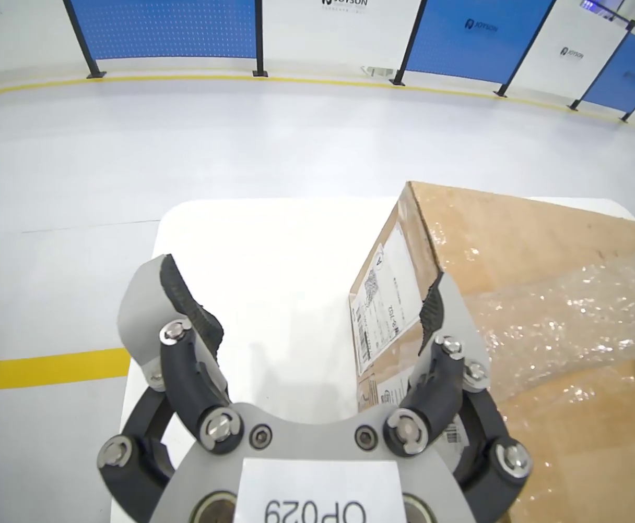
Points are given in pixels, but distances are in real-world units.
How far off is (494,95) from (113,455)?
13.028 feet

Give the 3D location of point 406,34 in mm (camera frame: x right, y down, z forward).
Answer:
(837, -2146, 2265)

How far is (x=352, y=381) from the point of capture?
0.817 feet

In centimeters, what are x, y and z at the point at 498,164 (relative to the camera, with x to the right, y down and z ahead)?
(138.4, -74.1, 187.4)

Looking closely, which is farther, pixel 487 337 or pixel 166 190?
pixel 166 190

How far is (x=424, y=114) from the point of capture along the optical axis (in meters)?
2.188

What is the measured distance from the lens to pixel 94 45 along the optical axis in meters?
1.813

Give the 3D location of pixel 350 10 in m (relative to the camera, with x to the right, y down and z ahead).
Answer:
(0.288, -2.168, 2.049)

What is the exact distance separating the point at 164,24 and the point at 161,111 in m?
0.861

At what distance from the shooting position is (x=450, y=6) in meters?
2.105

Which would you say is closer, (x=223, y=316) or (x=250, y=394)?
(x=250, y=394)

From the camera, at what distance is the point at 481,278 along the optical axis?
5.30 inches

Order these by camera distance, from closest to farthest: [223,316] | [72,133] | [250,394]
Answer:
1. [250,394]
2. [223,316]
3. [72,133]

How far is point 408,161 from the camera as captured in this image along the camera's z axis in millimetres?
1712

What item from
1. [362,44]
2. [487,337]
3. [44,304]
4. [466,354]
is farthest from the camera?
[362,44]

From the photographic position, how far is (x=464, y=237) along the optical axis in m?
0.147

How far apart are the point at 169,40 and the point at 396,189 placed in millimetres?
2271

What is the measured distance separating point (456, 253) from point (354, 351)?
164 mm

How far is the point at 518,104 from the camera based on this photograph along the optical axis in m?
2.737

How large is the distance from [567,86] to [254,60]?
376.0cm

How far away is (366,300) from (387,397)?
0.086 m

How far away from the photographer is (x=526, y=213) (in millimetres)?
171

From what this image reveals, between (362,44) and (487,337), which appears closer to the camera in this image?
(487,337)
